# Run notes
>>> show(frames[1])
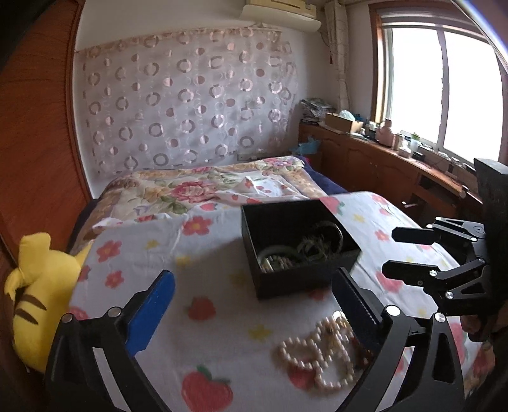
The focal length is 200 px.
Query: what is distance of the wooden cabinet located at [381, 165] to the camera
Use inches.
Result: The camera is 46.9 in from the wooden cabinet located at [381, 165].
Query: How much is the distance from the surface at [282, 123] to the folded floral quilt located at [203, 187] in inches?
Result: Just about 54.5 in.
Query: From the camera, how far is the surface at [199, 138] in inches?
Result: 70.8 in from the camera.
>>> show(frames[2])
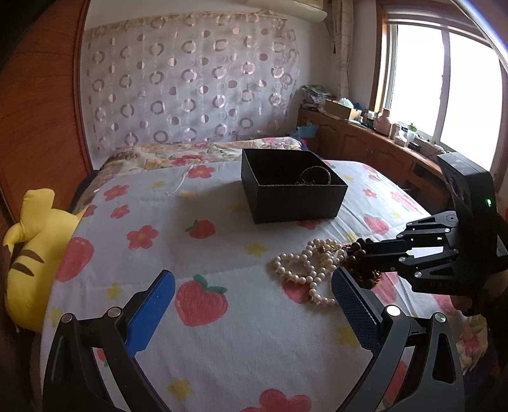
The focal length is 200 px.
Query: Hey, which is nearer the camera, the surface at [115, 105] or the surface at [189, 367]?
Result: Going with the surface at [189, 367].
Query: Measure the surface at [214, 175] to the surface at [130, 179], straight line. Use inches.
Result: The distance is about 6.8 in.
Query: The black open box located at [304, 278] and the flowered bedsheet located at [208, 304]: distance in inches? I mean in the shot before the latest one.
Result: Close to 4.4 in.
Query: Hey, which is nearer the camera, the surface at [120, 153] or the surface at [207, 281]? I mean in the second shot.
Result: the surface at [207, 281]
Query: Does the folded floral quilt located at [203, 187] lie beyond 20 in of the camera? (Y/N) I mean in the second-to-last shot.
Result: Y
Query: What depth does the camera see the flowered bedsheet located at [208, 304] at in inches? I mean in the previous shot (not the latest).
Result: Depth: 8.0 in.
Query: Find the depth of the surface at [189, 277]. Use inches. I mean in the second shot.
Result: Around 6.9 in.
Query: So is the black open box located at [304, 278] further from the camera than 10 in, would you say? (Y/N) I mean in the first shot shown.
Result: N
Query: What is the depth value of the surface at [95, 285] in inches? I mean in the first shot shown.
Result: About 7.9 in.
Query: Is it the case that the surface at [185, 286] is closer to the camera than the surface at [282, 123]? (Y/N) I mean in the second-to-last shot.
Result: Y
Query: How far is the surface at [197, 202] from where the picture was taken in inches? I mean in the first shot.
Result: The depth is 35.6 in.
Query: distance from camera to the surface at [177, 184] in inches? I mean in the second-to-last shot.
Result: Around 42.4 in.
